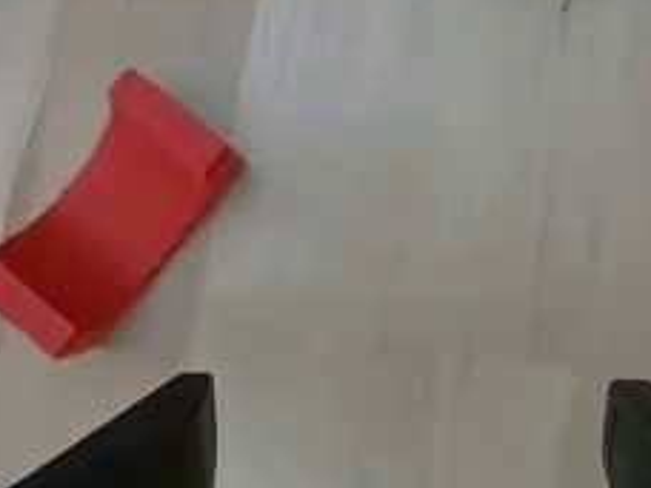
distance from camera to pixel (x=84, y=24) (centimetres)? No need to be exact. About 23 centimetres from the camera.
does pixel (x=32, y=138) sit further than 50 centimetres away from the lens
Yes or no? no
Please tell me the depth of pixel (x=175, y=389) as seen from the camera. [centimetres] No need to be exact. Somewhere near 10 centimetres.
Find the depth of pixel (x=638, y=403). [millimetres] Close to 98 millimetres.
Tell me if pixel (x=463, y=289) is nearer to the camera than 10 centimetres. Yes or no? no
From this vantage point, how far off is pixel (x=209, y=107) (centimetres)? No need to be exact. I'd say 23 centimetres.
